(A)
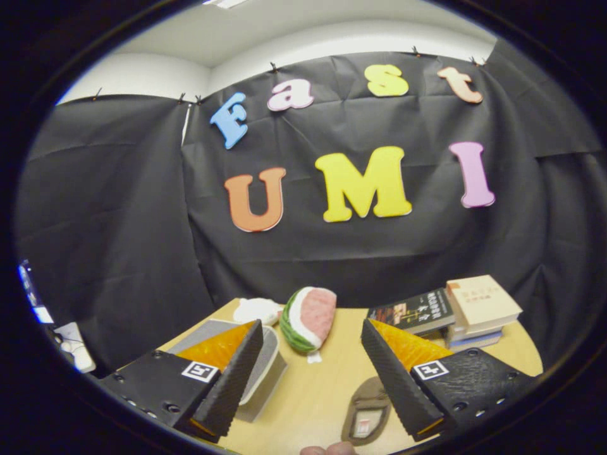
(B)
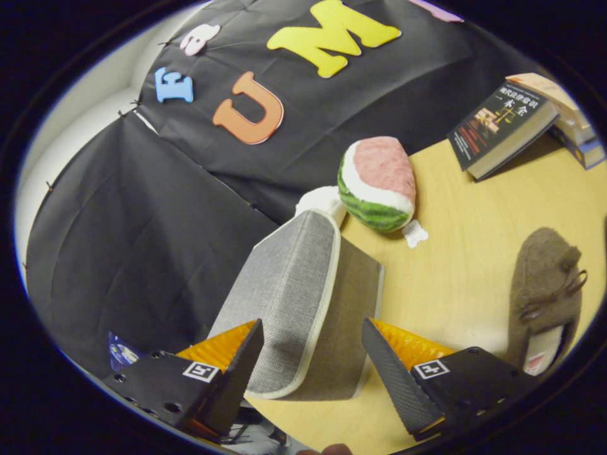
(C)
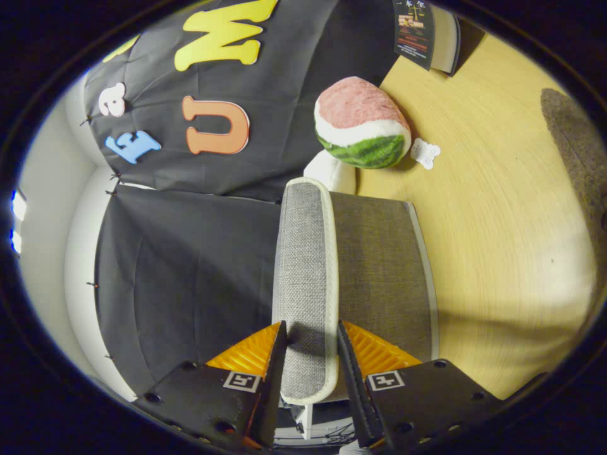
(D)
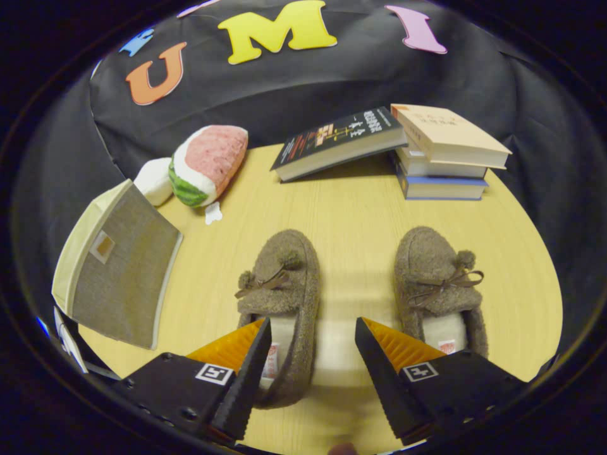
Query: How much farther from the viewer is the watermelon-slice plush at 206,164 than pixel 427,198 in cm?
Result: 5.9 centimetres
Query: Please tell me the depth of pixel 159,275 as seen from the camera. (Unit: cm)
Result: 28.7 centimetres
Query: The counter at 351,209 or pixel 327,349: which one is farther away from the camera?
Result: the counter at 351,209
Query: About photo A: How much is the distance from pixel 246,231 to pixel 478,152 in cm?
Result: 115.7 centimetres
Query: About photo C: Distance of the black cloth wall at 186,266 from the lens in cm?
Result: 96.7 centimetres
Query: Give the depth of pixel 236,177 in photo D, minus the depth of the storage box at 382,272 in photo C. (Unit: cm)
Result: 29.2 centimetres
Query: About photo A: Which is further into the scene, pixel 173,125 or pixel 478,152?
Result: pixel 173,125
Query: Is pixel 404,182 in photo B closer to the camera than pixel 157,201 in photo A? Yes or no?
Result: yes
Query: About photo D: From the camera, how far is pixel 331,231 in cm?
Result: 30.1 centimetres
